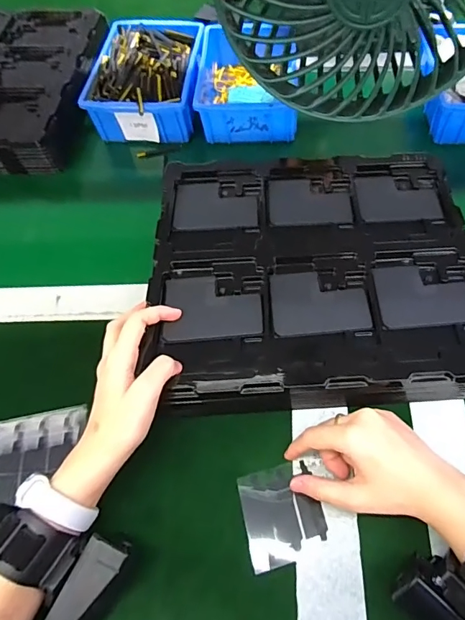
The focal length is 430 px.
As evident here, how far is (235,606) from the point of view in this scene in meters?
0.33

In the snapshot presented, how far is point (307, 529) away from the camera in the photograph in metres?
0.35

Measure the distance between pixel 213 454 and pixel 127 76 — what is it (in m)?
0.49

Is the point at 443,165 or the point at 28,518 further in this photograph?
the point at 443,165

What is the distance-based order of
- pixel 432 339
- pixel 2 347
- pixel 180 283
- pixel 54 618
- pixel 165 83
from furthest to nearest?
pixel 165 83 → pixel 2 347 → pixel 180 283 → pixel 432 339 → pixel 54 618

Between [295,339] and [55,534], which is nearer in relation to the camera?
[55,534]

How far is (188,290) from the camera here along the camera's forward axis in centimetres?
42.1

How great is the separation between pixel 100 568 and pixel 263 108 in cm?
50.6

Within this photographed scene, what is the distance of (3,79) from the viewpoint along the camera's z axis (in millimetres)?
649

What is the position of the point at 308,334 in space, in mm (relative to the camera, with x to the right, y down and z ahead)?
(72, 21, 381)

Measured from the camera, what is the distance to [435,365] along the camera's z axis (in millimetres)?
342

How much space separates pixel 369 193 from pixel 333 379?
9.07 inches

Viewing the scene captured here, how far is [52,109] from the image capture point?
0.59 meters

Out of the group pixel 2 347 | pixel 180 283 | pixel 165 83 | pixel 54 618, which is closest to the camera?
pixel 54 618

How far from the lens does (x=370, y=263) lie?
0.40m

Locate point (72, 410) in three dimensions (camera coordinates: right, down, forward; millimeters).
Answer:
(-141, 91, 426)

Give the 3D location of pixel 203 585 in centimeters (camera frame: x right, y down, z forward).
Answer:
(-1.8, 20.8, 34.0)

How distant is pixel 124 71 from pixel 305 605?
62.9cm

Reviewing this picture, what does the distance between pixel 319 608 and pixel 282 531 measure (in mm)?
58

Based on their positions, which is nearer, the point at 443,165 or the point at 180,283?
the point at 180,283

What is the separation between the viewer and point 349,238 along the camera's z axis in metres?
0.42

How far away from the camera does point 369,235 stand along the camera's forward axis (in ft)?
1.39

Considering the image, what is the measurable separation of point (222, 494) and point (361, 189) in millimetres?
341
